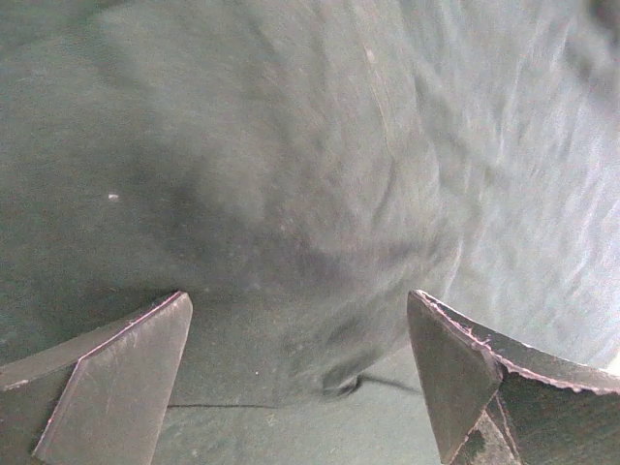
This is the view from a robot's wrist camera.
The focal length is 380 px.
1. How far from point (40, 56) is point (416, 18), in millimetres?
139 millimetres
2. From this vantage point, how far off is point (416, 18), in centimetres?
16.0 centimetres
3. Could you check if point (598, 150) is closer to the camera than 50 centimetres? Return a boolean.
True
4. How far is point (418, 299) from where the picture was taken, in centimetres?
13.1 centimetres
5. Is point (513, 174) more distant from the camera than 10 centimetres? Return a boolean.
True
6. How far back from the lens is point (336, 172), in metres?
0.162 metres
